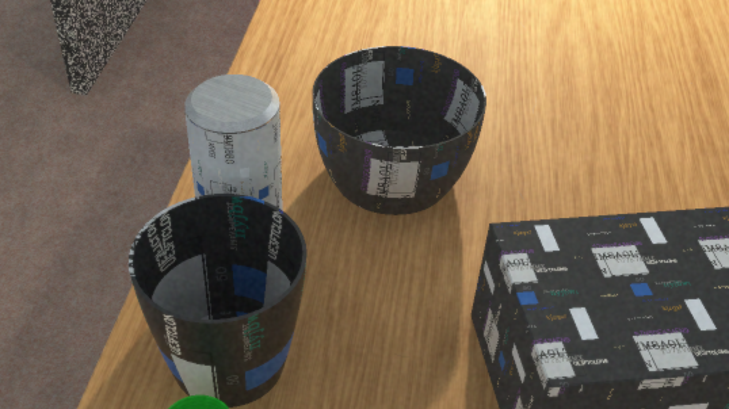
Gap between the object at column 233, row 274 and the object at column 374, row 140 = 95 mm
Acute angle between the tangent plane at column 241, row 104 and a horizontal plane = 0°
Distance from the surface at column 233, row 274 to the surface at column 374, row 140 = 190 mm
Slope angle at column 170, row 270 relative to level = 82°
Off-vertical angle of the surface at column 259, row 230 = 6°
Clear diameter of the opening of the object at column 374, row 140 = 115 mm
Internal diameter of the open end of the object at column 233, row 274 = 88 mm
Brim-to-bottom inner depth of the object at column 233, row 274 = 86 mm
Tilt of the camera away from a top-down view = 47°
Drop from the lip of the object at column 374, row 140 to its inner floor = 67 mm
